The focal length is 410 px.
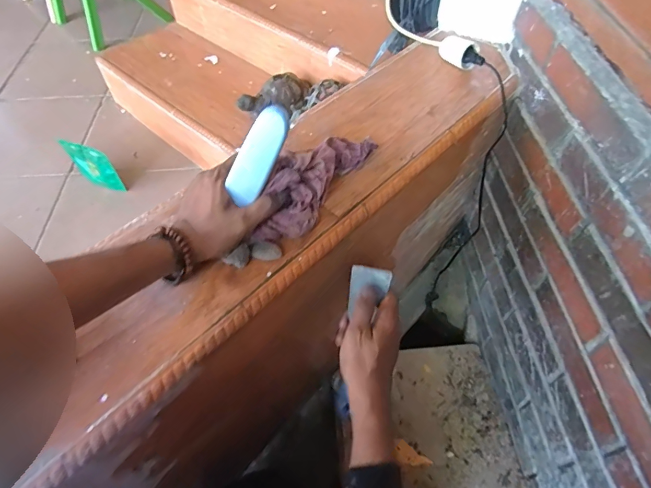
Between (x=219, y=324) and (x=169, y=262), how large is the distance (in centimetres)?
8.2

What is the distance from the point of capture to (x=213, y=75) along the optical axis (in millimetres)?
1252

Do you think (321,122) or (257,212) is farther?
(321,122)

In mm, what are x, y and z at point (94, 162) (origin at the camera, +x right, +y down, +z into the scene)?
(-616, -217, 1105)

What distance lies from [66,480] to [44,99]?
146.2 centimetres

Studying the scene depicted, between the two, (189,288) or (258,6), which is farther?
(258,6)

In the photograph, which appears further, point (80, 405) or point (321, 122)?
point (321, 122)

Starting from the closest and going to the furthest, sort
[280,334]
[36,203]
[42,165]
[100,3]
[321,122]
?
[280,334] → [321,122] → [36,203] → [42,165] → [100,3]

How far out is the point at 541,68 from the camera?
63.7cm

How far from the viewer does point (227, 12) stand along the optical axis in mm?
1194

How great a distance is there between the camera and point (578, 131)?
0.559 meters

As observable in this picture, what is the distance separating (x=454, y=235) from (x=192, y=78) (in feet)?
2.952

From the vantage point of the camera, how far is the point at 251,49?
1188mm

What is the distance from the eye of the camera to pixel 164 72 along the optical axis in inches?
49.59

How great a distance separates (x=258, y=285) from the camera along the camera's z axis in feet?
1.502

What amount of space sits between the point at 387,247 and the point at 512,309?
0.888ft

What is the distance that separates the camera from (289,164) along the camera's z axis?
44.8cm

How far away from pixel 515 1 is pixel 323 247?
55.2 centimetres

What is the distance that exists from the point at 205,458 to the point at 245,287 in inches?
11.89

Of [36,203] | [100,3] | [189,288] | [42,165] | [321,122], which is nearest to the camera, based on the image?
[189,288]

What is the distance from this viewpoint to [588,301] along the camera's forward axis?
1.806 ft

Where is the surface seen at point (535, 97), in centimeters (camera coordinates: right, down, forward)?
(32.8, -22.9, 64.6)

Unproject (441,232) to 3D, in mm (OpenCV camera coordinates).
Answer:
(244, -24, 872)
